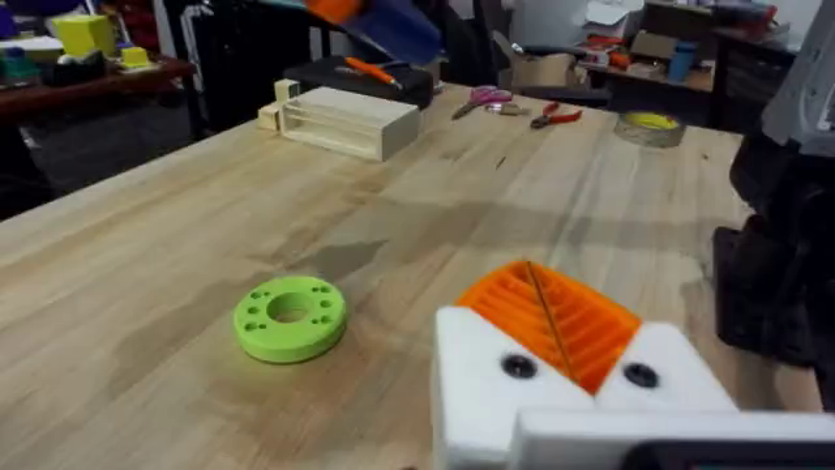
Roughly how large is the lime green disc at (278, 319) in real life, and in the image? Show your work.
Physical size ≈ 8.7 cm
Edges: (234, 319), (346, 319)
Size in the image = 346 − 234 = 112 px
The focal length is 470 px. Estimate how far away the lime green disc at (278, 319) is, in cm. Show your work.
Distance = focal length × physical size / size in the image = 470 × 8.7 / 112 = 36.5 cm
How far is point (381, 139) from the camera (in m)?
0.661
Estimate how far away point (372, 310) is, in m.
0.419
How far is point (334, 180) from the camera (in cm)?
62.6
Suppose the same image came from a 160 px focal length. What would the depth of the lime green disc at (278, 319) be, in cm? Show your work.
Distance = focal length × physical size / size in the image = 160 × 8.7 / 112 = 12.4 cm
